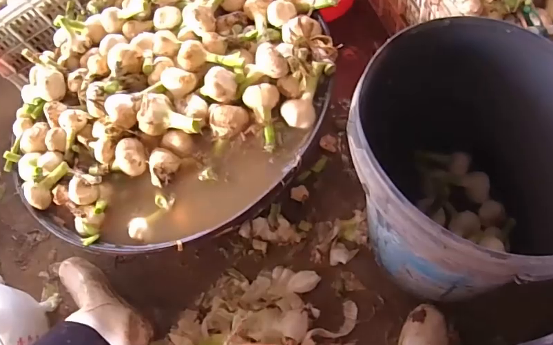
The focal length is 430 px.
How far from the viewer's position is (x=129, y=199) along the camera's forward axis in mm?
635

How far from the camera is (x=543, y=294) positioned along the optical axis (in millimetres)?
679

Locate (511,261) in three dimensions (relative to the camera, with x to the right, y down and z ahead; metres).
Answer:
(0.222, 0.068, 0.347)

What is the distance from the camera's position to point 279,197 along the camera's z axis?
2.503ft

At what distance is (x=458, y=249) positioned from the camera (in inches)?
14.43

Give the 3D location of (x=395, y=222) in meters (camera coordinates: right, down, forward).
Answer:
(0.116, 0.044, 0.402)

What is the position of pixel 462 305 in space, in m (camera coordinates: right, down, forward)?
(0.316, 0.199, 0.635)

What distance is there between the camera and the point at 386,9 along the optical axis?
870 mm

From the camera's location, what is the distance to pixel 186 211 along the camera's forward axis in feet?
2.017

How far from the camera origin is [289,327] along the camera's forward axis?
643 millimetres

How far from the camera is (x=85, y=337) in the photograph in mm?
537

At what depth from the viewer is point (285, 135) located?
24.75 inches
